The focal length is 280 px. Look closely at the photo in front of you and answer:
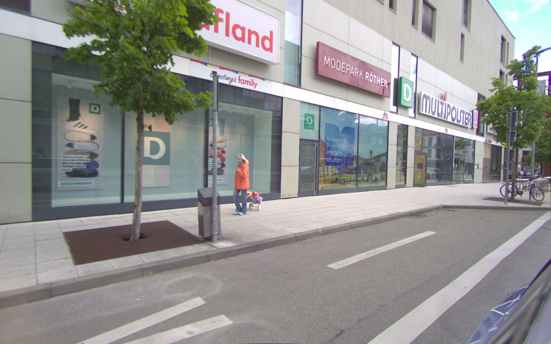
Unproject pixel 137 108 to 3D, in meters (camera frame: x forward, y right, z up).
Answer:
(5.19, -2.45, 1.06)

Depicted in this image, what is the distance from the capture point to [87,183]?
770cm

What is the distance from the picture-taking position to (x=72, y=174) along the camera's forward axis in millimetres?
7506

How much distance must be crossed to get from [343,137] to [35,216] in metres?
11.0

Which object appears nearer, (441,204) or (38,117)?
(38,117)

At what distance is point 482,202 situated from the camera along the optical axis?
11723mm

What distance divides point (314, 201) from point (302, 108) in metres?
3.63

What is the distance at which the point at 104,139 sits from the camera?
7185mm

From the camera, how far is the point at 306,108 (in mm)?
11387

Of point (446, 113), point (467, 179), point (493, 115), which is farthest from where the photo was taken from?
point (467, 179)

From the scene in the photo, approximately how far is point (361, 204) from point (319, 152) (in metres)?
2.90

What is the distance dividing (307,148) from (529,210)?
333 inches

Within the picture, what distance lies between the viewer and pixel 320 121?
38.9 ft

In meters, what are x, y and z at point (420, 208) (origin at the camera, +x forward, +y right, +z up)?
(9.79, 5.10, -1.32)

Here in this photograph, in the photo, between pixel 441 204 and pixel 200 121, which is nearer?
pixel 200 121

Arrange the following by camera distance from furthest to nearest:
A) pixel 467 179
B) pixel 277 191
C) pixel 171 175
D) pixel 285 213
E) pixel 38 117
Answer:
pixel 467 179
pixel 277 191
pixel 171 175
pixel 285 213
pixel 38 117

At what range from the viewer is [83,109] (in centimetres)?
758

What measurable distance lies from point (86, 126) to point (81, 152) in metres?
1.17

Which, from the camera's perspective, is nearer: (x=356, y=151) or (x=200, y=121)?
(x=200, y=121)

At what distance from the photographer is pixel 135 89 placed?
15.1ft

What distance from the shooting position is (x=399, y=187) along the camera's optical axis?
16.4 m

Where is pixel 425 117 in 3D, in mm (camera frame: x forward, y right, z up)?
(18323, 9889, 3149)

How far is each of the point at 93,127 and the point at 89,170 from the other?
1124mm
